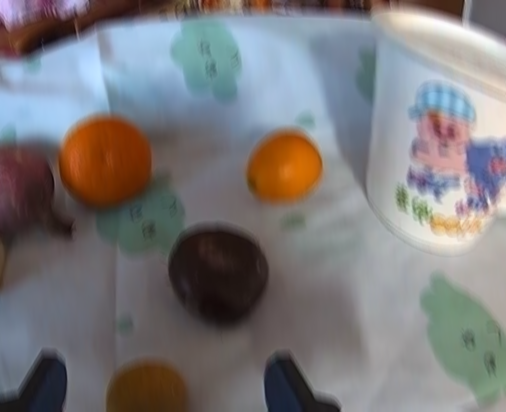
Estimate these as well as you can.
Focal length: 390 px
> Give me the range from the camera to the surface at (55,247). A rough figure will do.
173mm
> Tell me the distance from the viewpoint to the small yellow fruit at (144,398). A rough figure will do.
106mm
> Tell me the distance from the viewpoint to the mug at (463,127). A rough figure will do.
137mm
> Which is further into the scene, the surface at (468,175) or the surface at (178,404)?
the surface at (468,175)
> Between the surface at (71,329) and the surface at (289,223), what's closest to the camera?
the surface at (71,329)
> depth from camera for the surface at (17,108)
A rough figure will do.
209mm
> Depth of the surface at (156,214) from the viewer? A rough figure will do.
192mm
